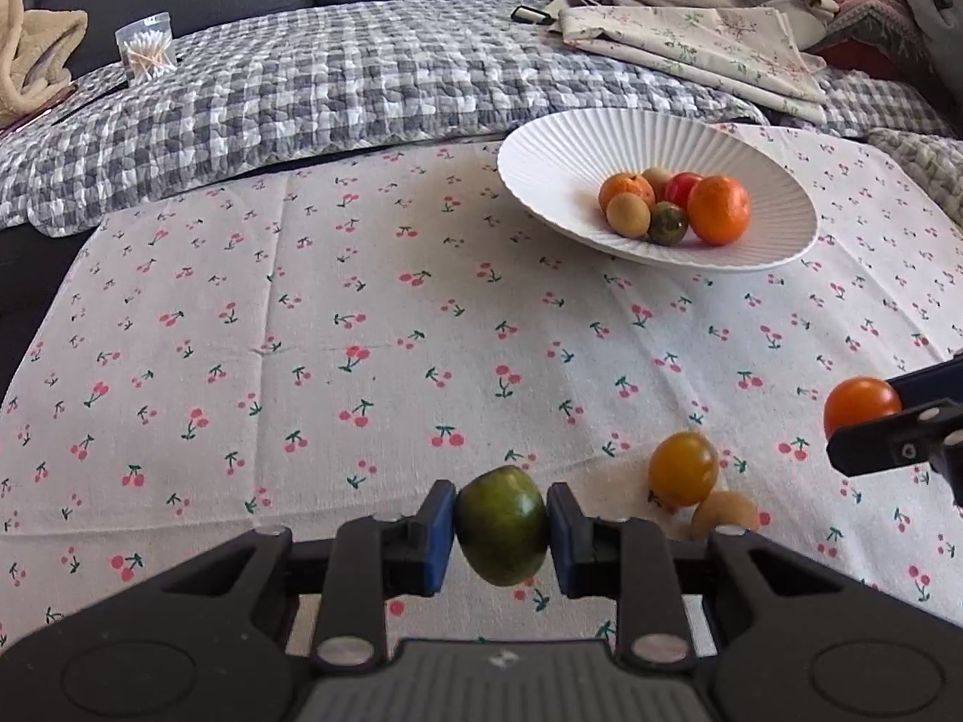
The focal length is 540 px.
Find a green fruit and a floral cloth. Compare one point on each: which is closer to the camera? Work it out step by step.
Green fruit: pixel (499, 518), depth ~ 13.4 cm
Floral cloth: pixel (291, 347), depth ~ 26.5 cm
Depths: 13.4 < 26.5
Closer to the camera: green fruit
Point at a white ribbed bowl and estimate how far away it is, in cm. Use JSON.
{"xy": [554, 161], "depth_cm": 35.3}
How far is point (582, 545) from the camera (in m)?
0.105
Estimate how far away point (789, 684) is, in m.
0.048
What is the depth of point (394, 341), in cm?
27.0
